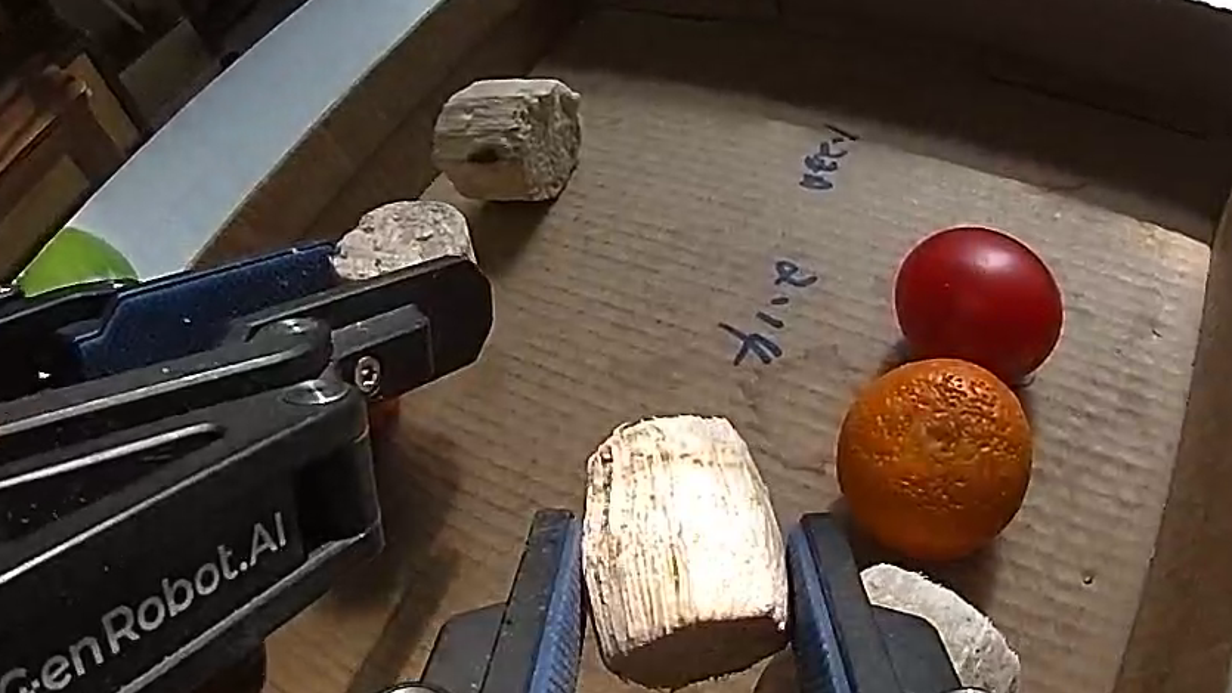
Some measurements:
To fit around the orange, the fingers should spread 3 centimetres.
